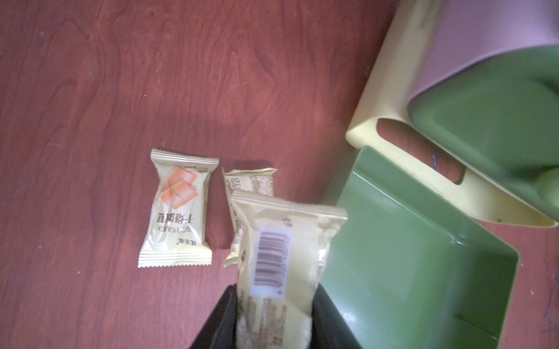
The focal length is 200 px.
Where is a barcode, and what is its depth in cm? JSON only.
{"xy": [274, 241], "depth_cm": 7.4}
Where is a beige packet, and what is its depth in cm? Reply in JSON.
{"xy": [175, 245], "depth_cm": 16.0}
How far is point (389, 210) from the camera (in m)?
0.216
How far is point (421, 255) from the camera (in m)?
0.219
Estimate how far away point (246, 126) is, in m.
0.196
